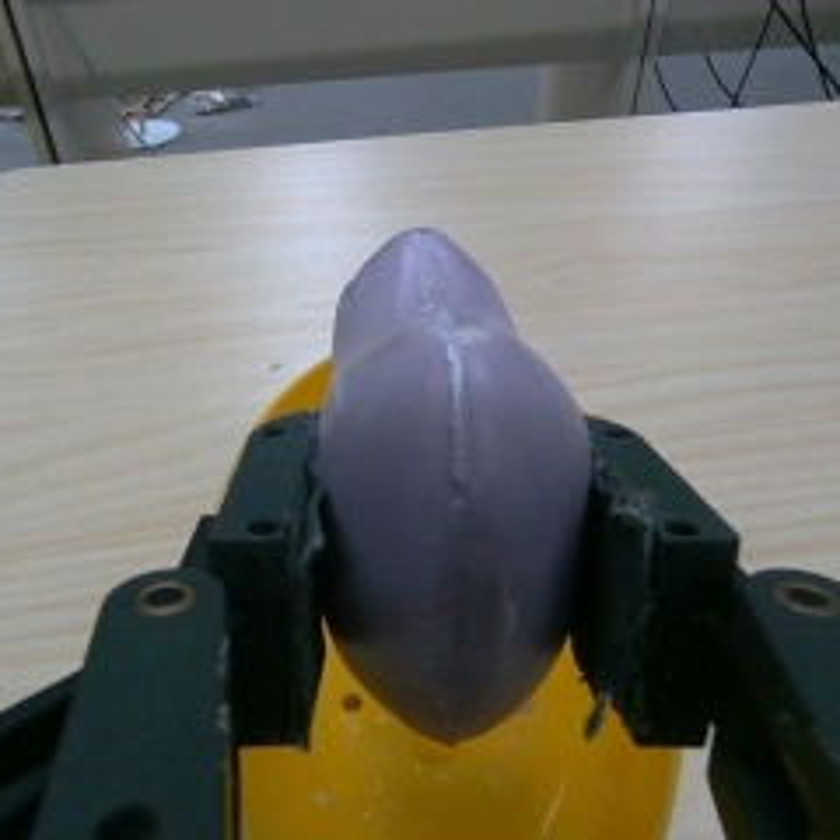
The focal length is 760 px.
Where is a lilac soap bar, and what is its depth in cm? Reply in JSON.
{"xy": [453, 449], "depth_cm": 7.6}
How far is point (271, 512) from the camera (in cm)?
7.8
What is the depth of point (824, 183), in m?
0.37
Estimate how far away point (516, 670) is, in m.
0.08
